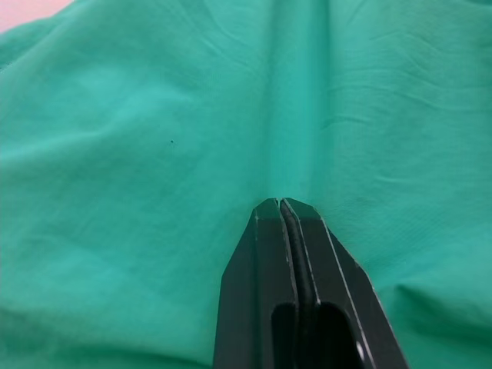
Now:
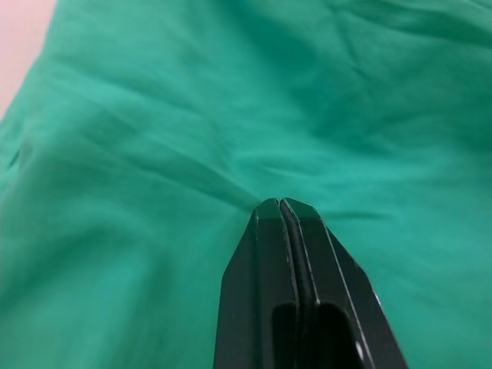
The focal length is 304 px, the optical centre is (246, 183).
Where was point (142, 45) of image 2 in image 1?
out of view
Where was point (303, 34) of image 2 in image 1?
out of view
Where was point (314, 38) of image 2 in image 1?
out of view
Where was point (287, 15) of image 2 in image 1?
out of view
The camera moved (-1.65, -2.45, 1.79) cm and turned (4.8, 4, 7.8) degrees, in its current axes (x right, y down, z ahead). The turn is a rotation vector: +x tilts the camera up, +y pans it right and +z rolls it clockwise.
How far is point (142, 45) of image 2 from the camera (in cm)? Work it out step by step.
Same point in image 1: out of view, so can't triangulate
Depth by eye ≈ 9.7 cm
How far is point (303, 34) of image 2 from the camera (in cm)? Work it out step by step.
Same point in image 1: out of view, so can't triangulate
Depth by eye ≈ 10.5 cm
